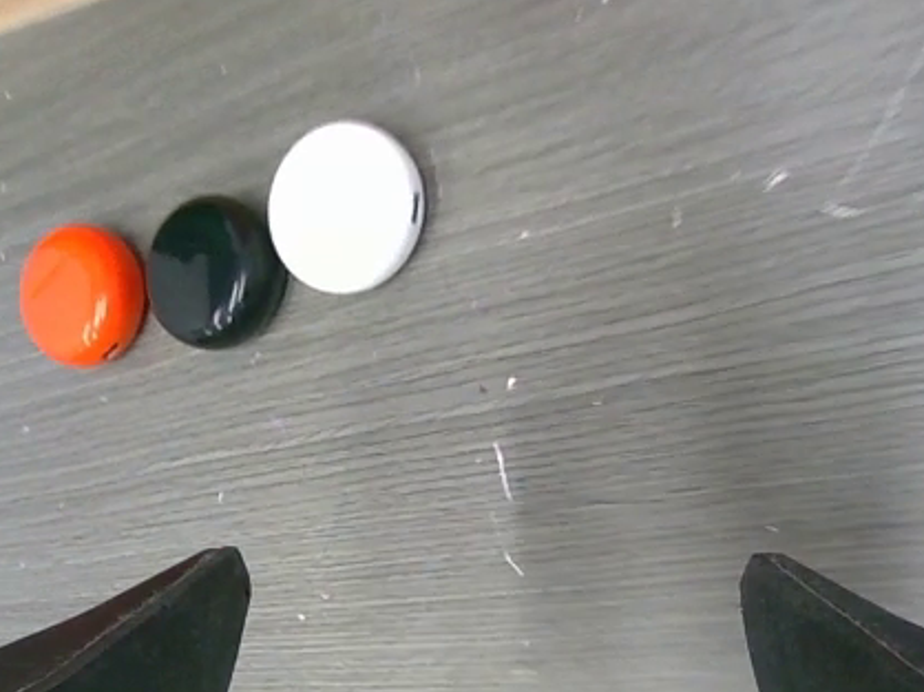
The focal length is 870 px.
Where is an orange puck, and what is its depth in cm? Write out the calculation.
Location: (80, 279)
Endpoints: (82, 226), (82, 365)
Apparent size = 365 - 226 = 139 px
Actual size: about 4.7 cm
Depth = focal length * actual size / apparent size = 870 * 4.7 / 139 = 29.4 cm
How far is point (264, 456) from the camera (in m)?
0.284
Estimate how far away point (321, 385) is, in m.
0.273
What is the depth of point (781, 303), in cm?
21.4
